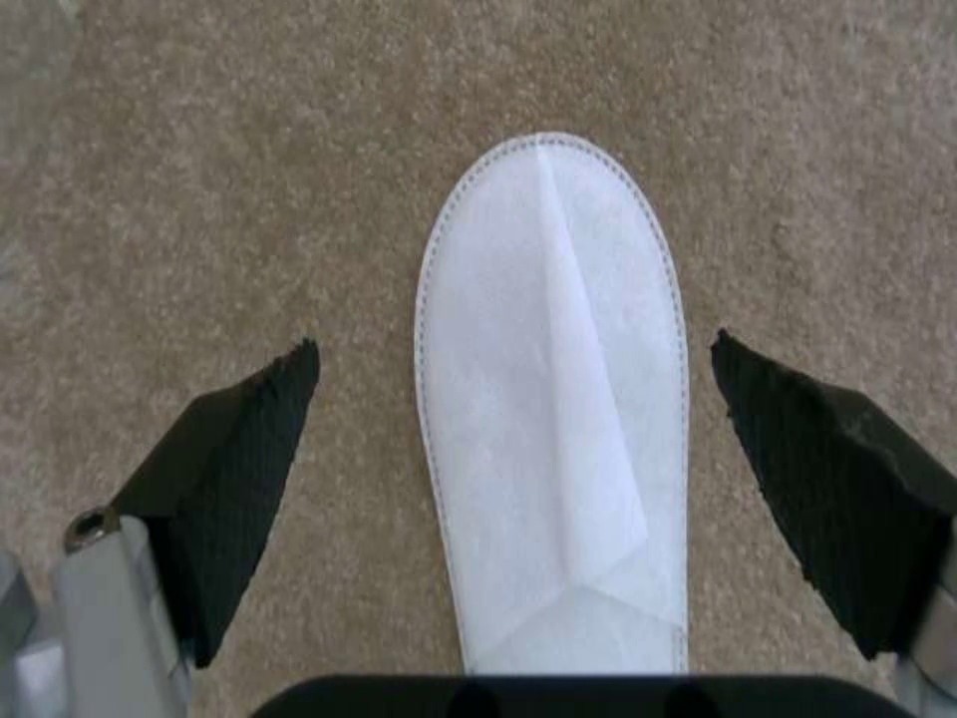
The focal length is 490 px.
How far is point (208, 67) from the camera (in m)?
0.22
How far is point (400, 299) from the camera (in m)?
0.21
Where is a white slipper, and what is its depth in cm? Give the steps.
Position in the image: (553, 365)
Opposite edges: (418, 403), (688, 403)
Apparent size = 688 - 418 = 270 px
Actual size ≈ 11.7 cm
Distance from the camera = focal length × actual size / apparent size = 490 × 11.7 / 270 = 21.2 cm
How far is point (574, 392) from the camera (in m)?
0.20
